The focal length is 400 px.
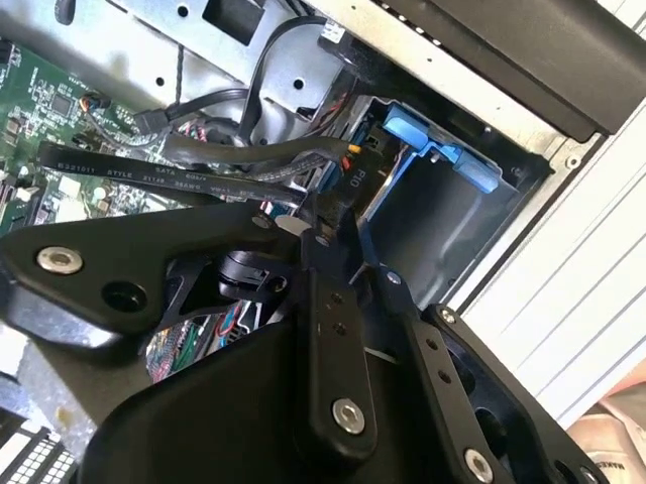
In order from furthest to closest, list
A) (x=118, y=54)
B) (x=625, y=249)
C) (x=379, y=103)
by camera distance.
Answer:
(x=625, y=249) > (x=118, y=54) > (x=379, y=103)

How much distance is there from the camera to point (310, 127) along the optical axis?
0.670 ft

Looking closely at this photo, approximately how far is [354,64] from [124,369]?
131 mm

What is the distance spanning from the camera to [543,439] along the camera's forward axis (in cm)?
8.1

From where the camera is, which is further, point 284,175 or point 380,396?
point 284,175

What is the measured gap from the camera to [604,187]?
1.025 ft

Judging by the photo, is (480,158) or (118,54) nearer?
(480,158)

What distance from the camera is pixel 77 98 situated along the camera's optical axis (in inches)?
10.60

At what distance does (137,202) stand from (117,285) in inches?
9.81

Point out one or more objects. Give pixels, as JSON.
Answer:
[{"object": "black wire connector", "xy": [344, 187]}]

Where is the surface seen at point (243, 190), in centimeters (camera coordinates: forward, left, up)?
(14.7, 2.9, 1.9)

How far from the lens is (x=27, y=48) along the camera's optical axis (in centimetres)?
26.6

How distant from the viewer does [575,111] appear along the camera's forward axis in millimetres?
129

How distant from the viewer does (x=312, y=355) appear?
2.87 inches

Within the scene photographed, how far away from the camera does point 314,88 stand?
7.59 inches

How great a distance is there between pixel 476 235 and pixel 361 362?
0.116 metres

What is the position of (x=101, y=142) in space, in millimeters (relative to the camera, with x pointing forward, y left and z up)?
(279, 155, 69)

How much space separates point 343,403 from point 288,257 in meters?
0.051
